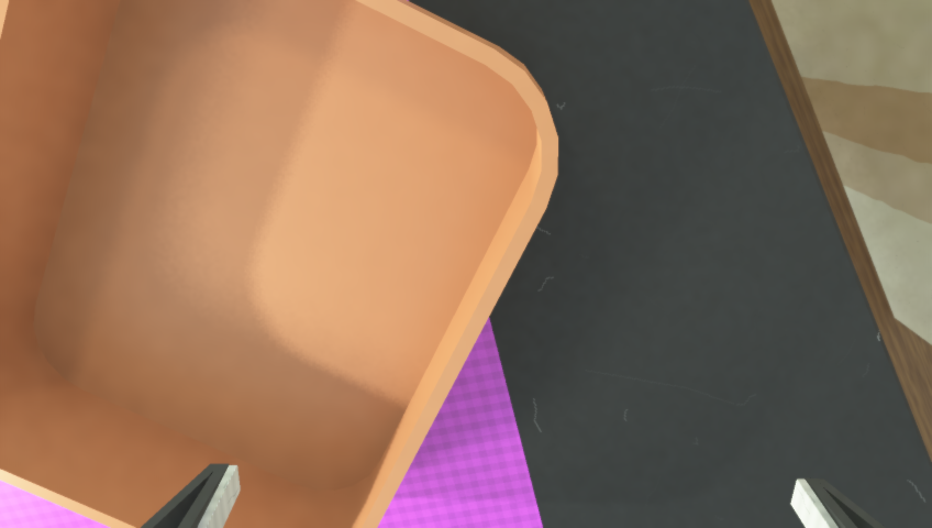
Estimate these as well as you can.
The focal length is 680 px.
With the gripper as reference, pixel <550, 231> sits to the right.
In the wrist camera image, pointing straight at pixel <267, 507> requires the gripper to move down.
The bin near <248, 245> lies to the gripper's left.
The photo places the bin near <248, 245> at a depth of 31 cm.
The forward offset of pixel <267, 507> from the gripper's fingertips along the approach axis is 17 cm.
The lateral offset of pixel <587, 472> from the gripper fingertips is 5 cm to the right.
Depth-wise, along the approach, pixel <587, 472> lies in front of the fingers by 19 cm.
